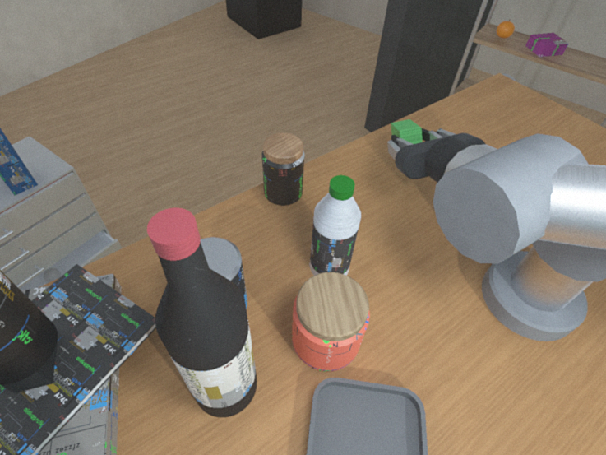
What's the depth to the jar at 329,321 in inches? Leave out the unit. 16.9
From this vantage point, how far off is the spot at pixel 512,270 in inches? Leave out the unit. 22.1
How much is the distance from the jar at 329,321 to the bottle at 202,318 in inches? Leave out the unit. 6.7
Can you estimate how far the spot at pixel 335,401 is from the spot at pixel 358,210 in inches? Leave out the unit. 9.1
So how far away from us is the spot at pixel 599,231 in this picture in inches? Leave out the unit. 13.4
